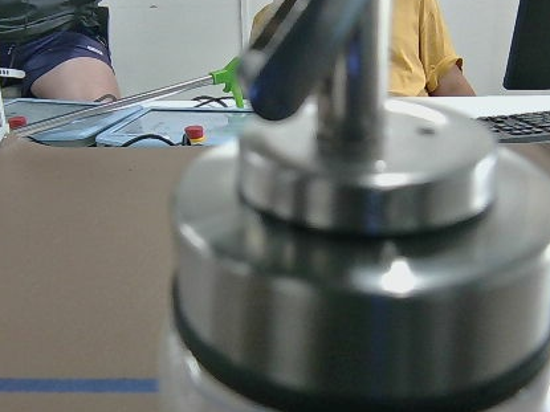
### Tell me: the point at x=449, y=233 or the point at x=137, y=317, which is nearer the camera?
The point at x=449, y=233

### How do the point at x=322, y=410 and the point at x=72, y=44 compare, which is closer to the camera?
The point at x=322, y=410

### Estimate, in the real 3D scene, the distance from the point at x=449, y=233 to the point at x=497, y=122.
Approx. 0.915 m

